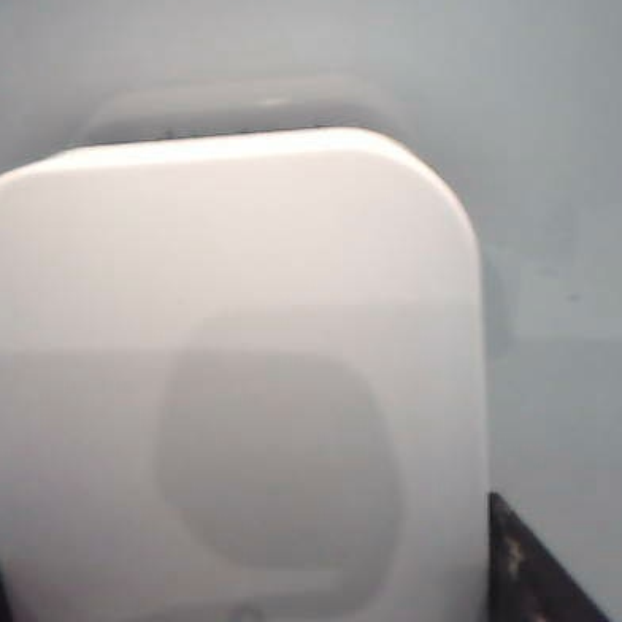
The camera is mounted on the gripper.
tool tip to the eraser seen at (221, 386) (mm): 26
